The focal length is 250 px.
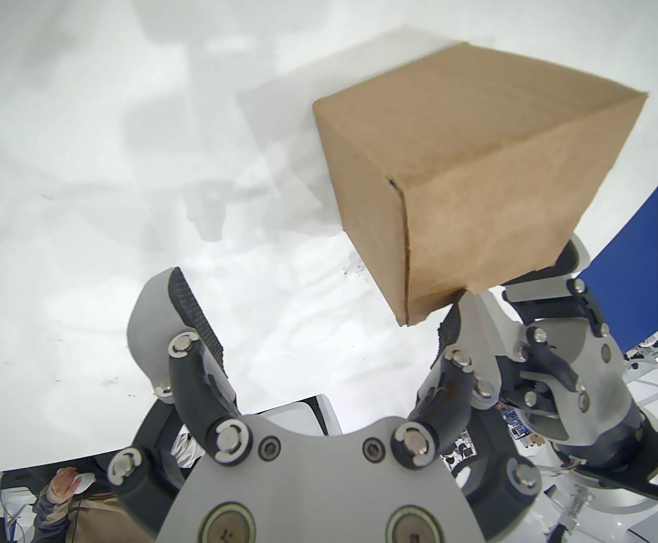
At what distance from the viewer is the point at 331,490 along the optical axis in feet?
0.17

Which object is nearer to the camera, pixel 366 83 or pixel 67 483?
pixel 366 83

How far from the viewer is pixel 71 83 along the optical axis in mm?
81

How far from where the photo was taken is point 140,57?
8.3 cm

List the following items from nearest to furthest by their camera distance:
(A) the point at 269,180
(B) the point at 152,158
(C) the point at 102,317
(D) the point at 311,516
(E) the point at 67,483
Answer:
(D) the point at 311,516 < (B) the point at 152,158 < (A) the point at 269,180 < (C) the point at 102,317 < (E) the point at 67,483

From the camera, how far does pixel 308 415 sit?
512mm

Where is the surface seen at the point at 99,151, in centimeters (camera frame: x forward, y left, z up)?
(9.9, 9.5, 5.4)

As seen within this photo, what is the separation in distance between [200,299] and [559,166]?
199mm

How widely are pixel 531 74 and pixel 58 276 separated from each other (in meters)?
0.24

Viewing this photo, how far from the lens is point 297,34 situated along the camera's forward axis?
0.302 feet

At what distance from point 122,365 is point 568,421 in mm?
318

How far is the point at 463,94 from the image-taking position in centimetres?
8.3

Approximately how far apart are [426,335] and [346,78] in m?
0.33

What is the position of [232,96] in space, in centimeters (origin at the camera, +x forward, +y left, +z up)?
(10.1, 3.7, 7.7)

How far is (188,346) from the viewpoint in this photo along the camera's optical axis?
77 millimetres

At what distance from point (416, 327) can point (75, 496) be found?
1168 millimetres

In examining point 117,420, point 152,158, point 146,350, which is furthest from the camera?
point 117,420

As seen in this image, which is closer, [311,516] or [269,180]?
[311,516]

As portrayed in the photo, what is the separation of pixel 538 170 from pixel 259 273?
15.5cm

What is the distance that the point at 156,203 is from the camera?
0.12 metres

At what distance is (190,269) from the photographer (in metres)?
0.16

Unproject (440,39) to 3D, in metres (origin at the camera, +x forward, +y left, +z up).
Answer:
(0.105, -0.055, 0.110)
